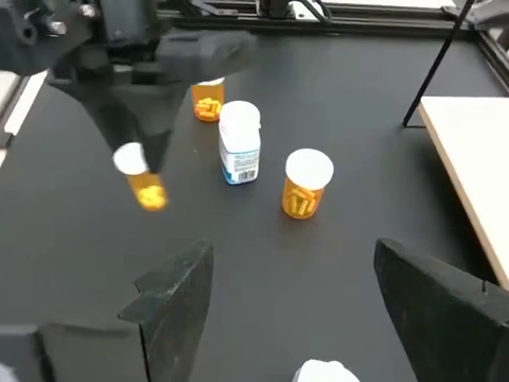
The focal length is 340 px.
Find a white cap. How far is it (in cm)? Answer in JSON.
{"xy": [309, 168], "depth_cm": 33.0}
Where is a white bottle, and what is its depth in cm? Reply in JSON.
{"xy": [241, 116], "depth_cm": 33.9}
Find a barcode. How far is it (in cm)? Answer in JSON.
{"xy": [245, 175], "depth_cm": 38.4}
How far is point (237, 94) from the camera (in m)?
0.484
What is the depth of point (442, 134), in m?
0.398
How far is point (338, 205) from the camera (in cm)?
38.7
